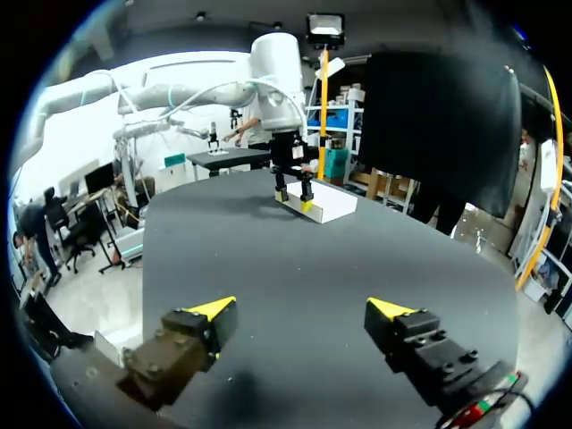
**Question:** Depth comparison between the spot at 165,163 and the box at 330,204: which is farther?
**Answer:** The spot at 165,163 is farther.

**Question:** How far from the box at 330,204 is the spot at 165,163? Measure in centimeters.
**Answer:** Estimated: 280.4cm.

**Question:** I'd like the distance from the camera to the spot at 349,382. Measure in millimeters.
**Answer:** Looks like 148mm.

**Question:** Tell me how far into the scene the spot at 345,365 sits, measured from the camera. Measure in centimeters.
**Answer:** Looks like 16.9cm.

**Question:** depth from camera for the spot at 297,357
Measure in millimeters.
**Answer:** Around 180mm.

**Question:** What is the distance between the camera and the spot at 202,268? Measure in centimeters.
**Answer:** Roughly 30.0cm from the viewpoint.

